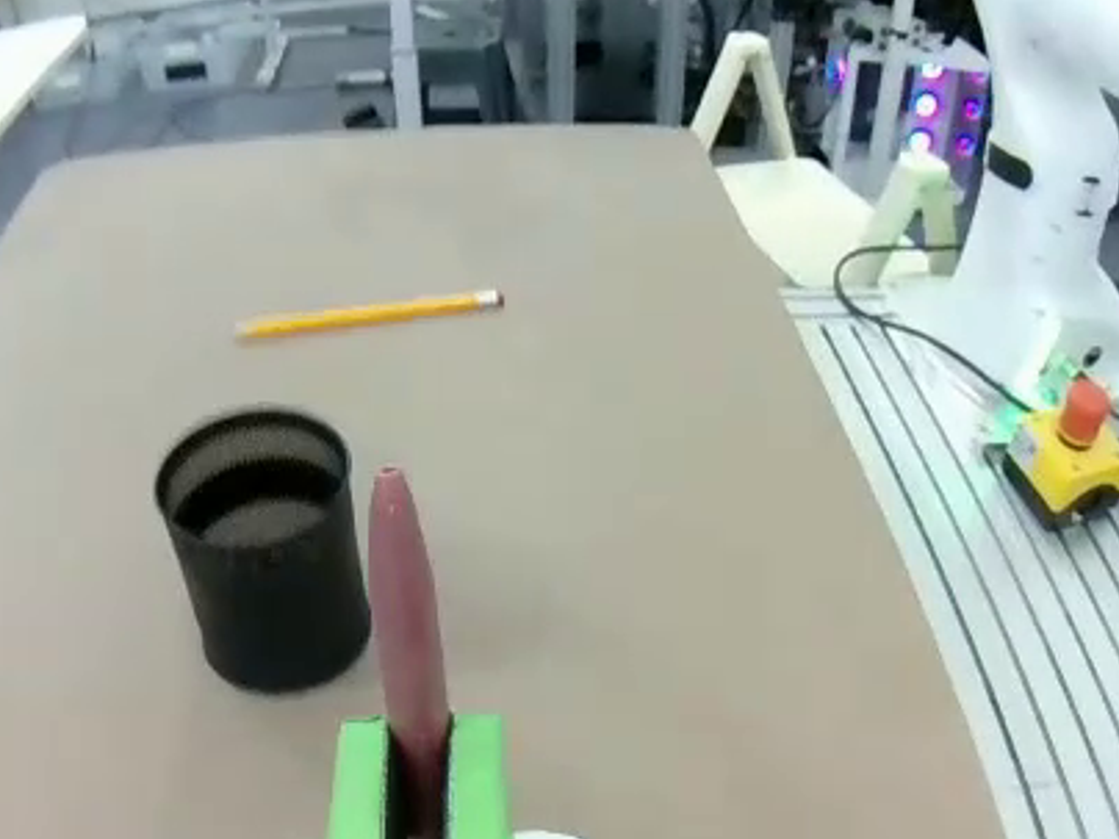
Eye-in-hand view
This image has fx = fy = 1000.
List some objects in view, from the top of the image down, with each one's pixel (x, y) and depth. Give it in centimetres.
1. cream folding chair: [793, 206], 113.7 cm
2. yellow pencil: [286, 325], 64.8 cm
3. black mesh pen holder: [256, 508], 46.1 cm

